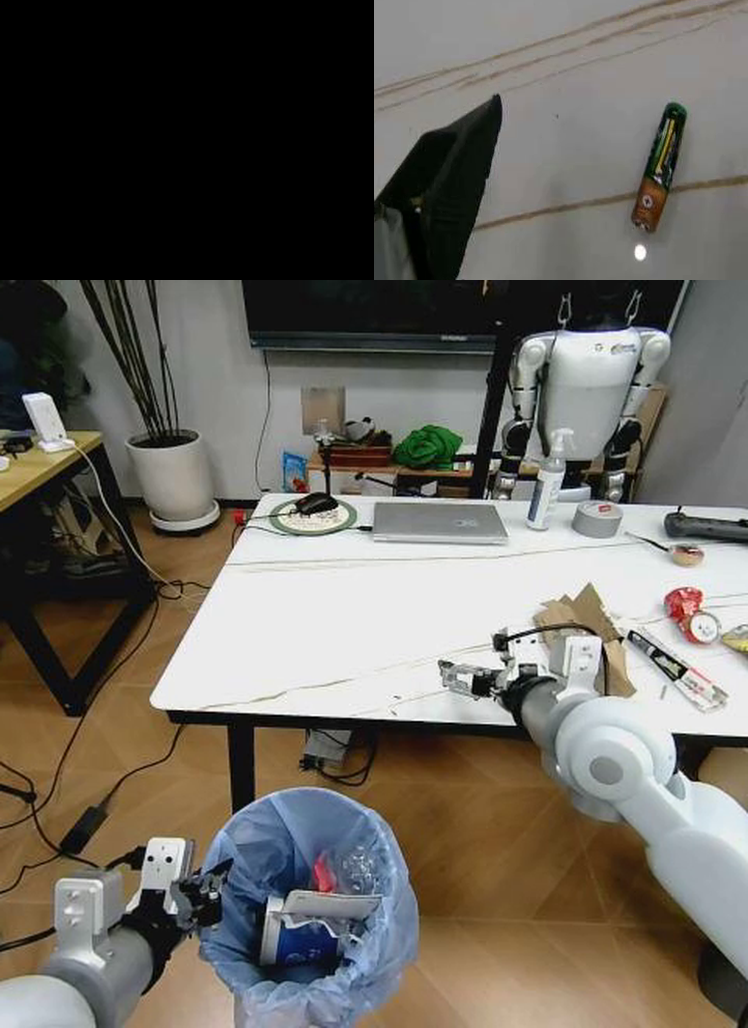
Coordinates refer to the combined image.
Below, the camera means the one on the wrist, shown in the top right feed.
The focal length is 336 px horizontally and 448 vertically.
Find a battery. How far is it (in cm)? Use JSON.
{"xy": [661, 164], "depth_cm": 13.6}
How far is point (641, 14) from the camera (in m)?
0.188
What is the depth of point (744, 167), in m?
0.137
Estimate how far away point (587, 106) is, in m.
0.165
